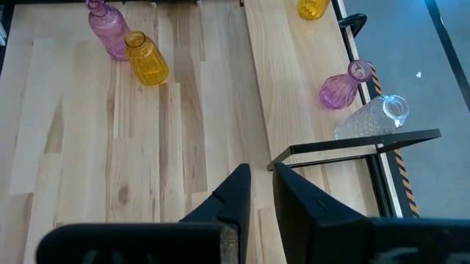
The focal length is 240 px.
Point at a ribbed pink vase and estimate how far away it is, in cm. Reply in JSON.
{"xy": [108, 24], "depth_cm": 42.3}
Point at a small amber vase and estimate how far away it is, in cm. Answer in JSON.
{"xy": [149, 64], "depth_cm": 44.2}
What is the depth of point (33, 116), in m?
0.461
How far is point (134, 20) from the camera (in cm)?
54.0
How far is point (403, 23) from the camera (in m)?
1.690
